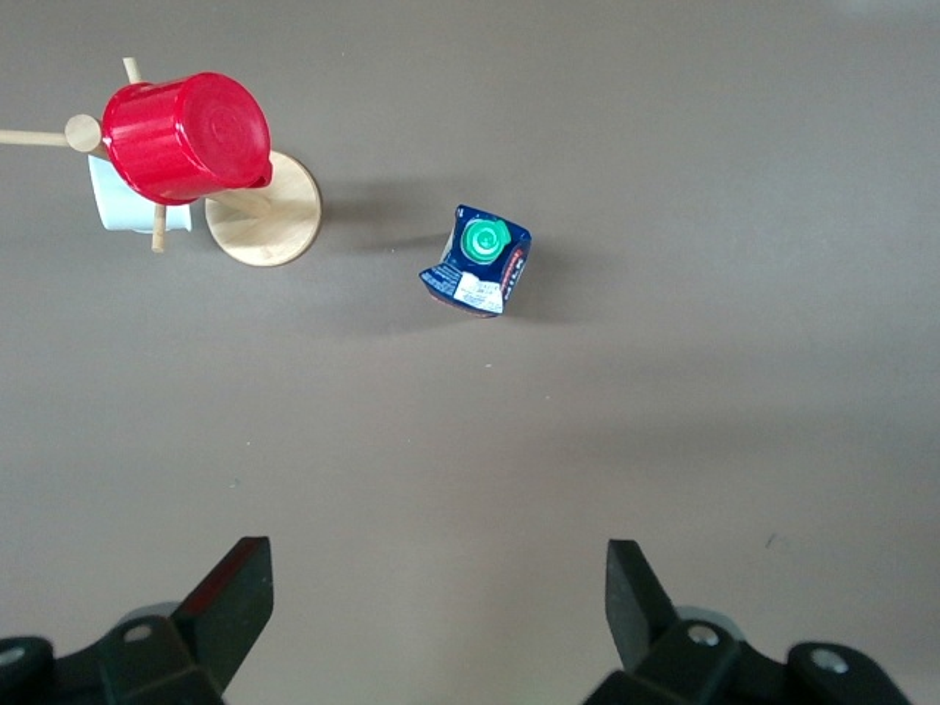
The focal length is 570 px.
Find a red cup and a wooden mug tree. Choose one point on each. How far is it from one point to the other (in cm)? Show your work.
Red cup: pixel (185, 135), depth ~ 33.4 cm
Wooden mug tree: pixel (266, 226), depth ~ 60.4 cm
Difference across the image ~ 5.1 cm
Depth difference = 60.4 - 33.4 = 27.0 cm
Straight-line distance = sqrt(difference across the image**2 + depth difference**2) = sqrt(5.1**2 + 27.0**2) = 27.5 cm
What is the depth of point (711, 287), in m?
0.620
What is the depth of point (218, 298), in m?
0.625
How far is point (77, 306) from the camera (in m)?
0.628
